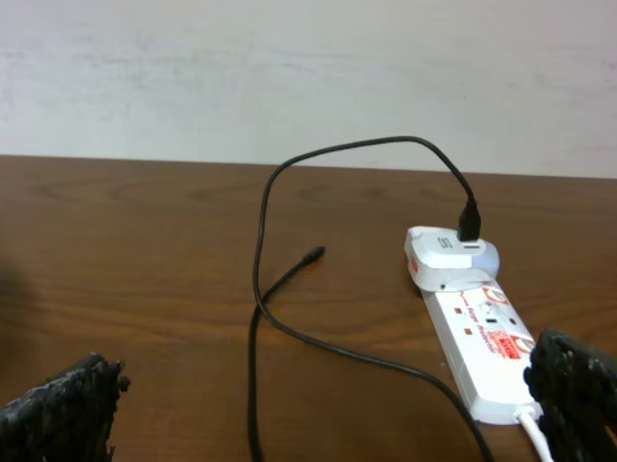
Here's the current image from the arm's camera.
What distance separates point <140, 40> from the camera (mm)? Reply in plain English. It's about 528 millimeters away.
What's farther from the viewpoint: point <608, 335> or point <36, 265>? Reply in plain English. Point <36, 265> is the farther one.
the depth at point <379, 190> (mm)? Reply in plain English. Maybe 534 millimeters.
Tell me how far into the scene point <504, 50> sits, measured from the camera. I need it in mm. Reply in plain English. About 519 millimeters from the camera.
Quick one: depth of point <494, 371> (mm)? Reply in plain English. Around 263 millimeters.
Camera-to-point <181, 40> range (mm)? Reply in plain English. 526 millimeters or so.
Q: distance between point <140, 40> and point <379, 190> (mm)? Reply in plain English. That's roughly 361 millimeters.
